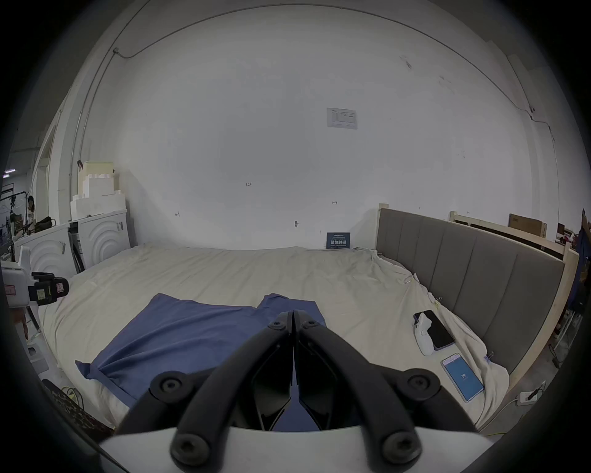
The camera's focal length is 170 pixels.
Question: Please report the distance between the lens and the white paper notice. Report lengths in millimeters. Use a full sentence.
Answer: The distance from the camera to the white paper notice comes out to 1047 millimetres.

